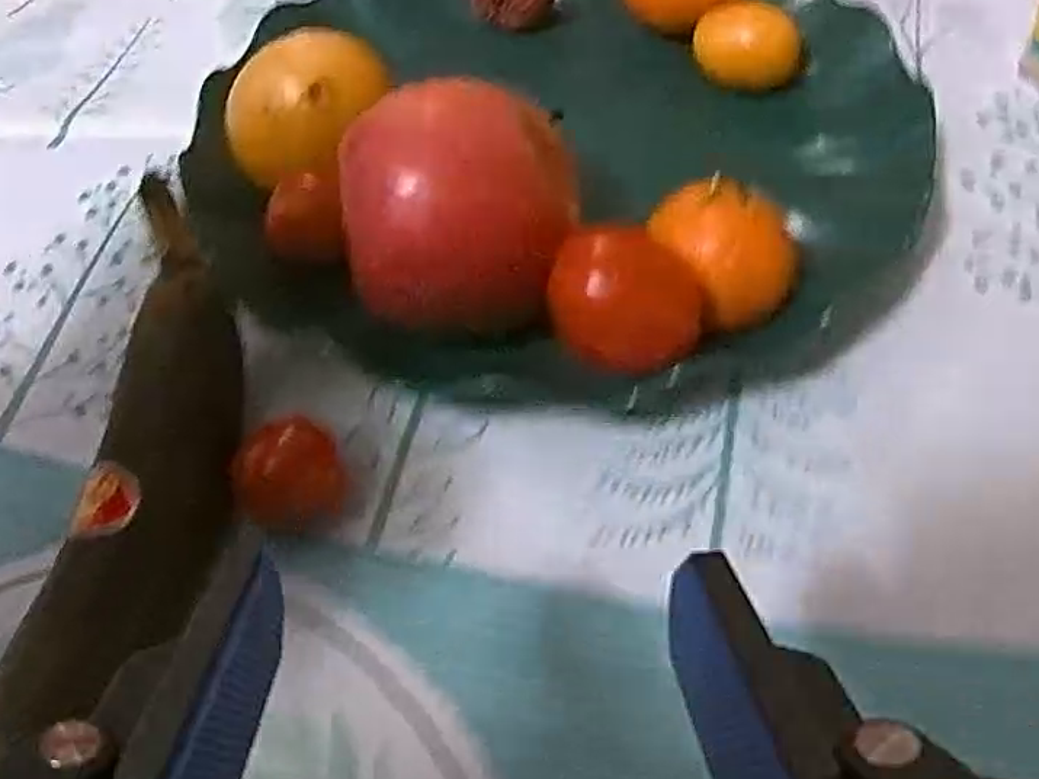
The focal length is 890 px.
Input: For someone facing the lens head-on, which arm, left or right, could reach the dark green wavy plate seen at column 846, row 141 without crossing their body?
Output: Left.
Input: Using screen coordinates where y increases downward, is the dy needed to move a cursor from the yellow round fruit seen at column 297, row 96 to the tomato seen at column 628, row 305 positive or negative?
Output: Positive.
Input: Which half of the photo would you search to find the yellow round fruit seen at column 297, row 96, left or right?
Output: Left.
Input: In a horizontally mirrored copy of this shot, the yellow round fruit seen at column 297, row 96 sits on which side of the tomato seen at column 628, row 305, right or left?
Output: Right.
